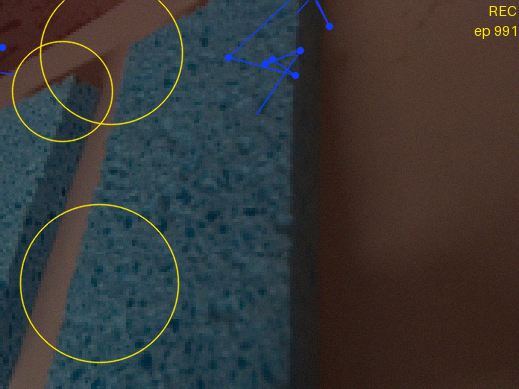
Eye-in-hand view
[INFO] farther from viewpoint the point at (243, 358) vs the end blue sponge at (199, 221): end blue sponge at (199, 221)
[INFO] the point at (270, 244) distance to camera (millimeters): 103
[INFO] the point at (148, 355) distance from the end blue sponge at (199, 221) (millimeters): 32
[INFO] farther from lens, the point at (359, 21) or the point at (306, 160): point at (359, 21)
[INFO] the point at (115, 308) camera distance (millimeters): 121
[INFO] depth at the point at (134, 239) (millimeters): 128
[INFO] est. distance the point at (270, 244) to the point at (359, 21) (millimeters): 73
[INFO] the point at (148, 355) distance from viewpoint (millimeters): 109
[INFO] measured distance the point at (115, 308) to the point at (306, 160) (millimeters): 61
